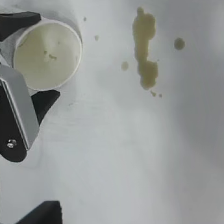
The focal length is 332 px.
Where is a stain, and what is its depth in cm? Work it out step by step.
Position in the image: (147, 54)
Edges: (143, 8), (147, 90)
Apparent size = sqrt((147 - 143)^2 + (90 - 8)^2) = 82 px
Real size ≈ 8.5 cm
Depth = focal length * real size / apparent size = 332 * 8.5 / 82 = 34.4 cm
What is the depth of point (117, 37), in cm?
38.0
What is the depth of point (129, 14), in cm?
36.4
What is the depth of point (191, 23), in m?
0.325
